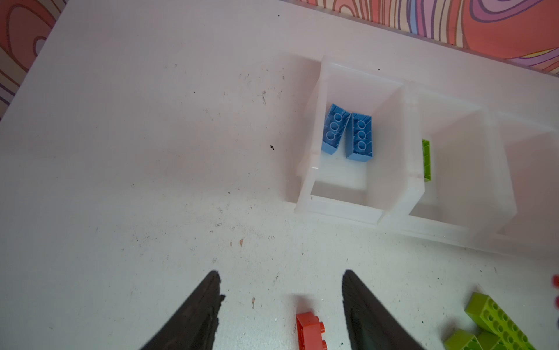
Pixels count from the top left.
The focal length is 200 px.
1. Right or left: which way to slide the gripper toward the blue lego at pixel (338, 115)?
Right, as far as I can tell.
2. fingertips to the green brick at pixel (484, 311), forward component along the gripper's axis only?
Approximately 8.6 centimeters.
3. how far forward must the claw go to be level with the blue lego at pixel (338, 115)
Approximately 23.4 centimeters.
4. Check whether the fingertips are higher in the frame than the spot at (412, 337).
Yes.
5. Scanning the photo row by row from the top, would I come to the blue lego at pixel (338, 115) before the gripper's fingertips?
Yes.
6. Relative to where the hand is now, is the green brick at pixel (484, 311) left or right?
Pretty sure it's right.
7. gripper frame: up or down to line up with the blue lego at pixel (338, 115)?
For pointing at the blue lego at pixel (338, 115), the required vertical shift in gripper coordinates is up.
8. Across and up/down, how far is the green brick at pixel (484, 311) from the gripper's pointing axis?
The gripper should go 26.6 centimeters to the right and 17.9 centimeters down.
